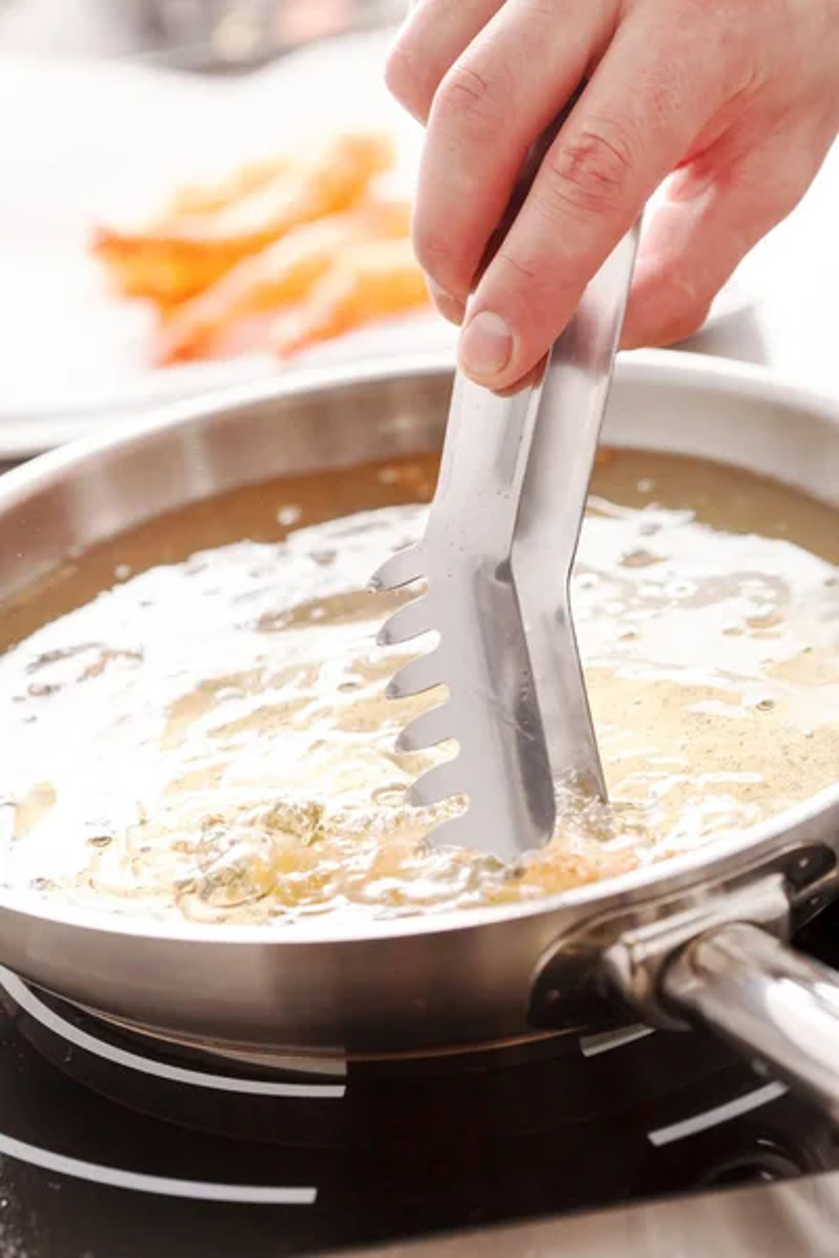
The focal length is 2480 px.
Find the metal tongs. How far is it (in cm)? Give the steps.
Location: (510, 592)
Edge pixels: (472, 843), (636, 227)
Size in the image = sqrt((636 - 472)^2 + (843 - 227)^2) = 637 px
True size: about 15.5 cm
Depth = focal length * true size / size in the image = 2480 * 15.5 / 637 = 60.3 cm
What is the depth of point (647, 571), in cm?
75.6
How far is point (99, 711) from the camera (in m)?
0.710
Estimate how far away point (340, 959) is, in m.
0.526
